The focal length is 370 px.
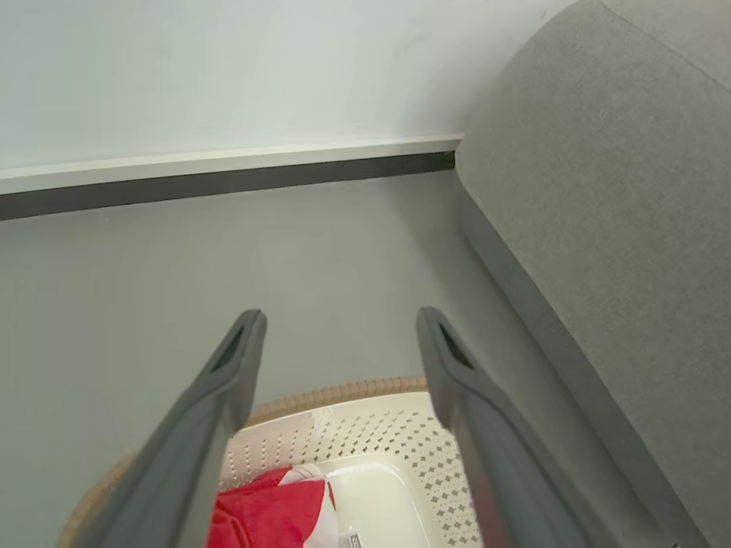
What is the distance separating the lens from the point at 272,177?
1.806 ft

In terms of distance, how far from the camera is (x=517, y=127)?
420 millimetres

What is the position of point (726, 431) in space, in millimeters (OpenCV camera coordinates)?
(280, 122, 293)

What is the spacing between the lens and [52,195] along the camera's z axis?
0.42m

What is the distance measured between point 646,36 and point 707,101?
81mm

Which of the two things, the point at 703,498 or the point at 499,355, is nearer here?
the point at 703,498

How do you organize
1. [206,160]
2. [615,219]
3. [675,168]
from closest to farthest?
[675,168], [615,219], [206,160]

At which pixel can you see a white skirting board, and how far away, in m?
(148, 172), 0.450 m

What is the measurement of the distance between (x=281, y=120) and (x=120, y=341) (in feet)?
1.11

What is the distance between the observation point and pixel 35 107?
1.130 ft

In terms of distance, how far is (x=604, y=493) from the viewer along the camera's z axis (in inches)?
16.60

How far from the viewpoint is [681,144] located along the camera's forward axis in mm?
305

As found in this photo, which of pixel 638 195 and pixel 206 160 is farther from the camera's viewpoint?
pixel 206 160

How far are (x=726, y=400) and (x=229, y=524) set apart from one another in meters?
0.41

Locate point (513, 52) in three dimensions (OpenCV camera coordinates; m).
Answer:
(0.213, -0.322, 0.563)

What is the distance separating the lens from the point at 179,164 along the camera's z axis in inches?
18.06

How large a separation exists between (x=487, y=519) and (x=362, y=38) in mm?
502

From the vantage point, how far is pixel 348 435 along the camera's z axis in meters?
0.31
